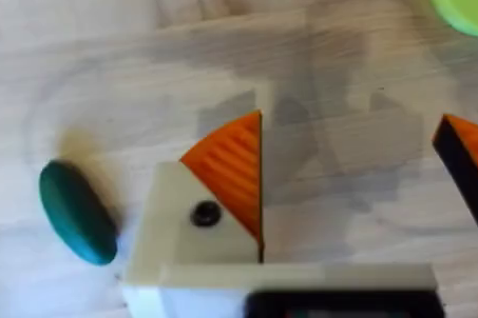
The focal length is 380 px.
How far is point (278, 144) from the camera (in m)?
0.315
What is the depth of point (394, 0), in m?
0.318
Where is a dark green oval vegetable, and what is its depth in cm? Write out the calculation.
Position in the image: (76, 210)
Endpoints: (45, 166), (108, 262)
Apparent span = sqrt((108 - 45)^2 + (262 - 166)^2) = 115 px
Real span ≈ 8.9 cm
Distance from the camera = focal length * real span / apparent span = 380 * 8.9 / 115 = 29.4 cm
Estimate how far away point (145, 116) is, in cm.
30.9
